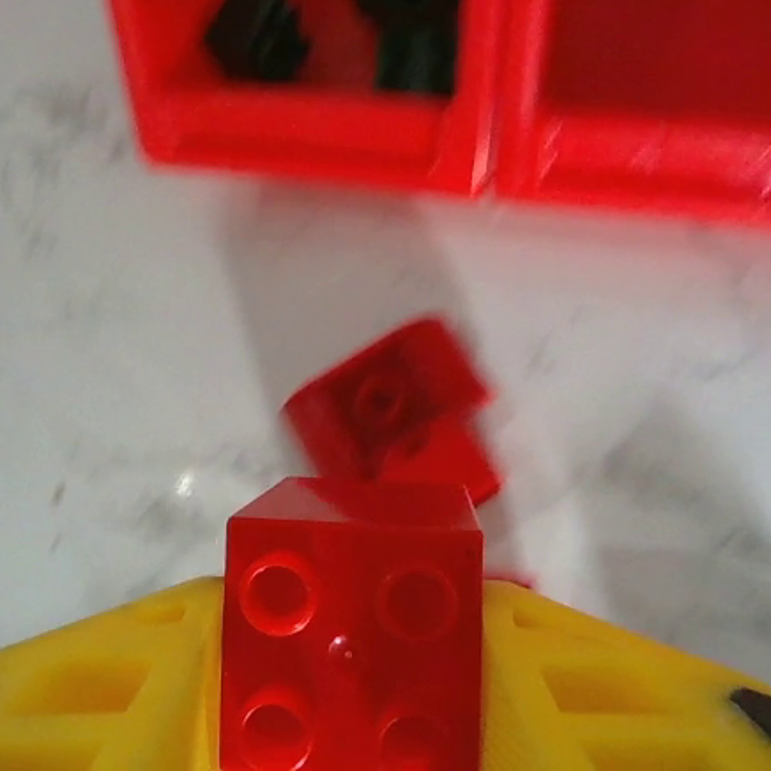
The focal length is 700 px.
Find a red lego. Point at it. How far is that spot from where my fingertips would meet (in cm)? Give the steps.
Where the fingertips would meet: at (348, 621), depth ≈ 9.3 cm
Red lego: at (354, 577), depth ≈ 7.9 cm
Ahead = object depth − fingertip depth = 7.9 − 9.3 = -1.4 cm
Right of the fingertips ≈ 0.1 cm
Down from the fingertips ≈ -1.1 cm
Distance = √(ahead² + right² + down²) = √((-1.4)² + 0.1² + (-1.1)²) = 1.8 cm
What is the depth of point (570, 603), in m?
0.201
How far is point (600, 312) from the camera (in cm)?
22.2
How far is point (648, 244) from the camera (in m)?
0.224
